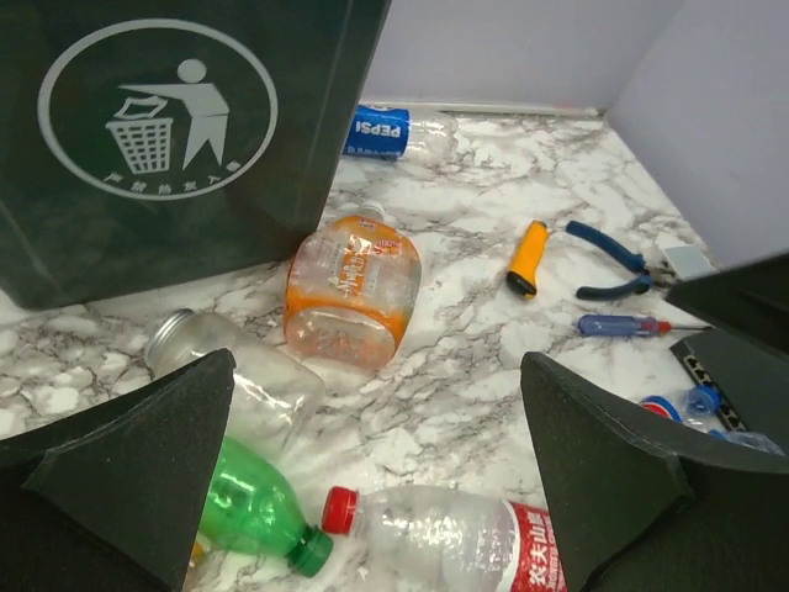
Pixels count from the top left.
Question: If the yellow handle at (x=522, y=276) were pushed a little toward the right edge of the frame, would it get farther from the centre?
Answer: yes

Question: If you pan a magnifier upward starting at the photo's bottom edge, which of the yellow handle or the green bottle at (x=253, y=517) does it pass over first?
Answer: the green bottle

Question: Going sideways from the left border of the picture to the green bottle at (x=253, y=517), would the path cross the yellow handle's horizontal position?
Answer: no

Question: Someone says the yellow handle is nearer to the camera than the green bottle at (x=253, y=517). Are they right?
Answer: no

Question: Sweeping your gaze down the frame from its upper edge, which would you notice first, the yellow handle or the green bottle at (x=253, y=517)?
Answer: the yellow handle

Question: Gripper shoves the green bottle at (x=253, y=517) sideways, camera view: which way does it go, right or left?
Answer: left

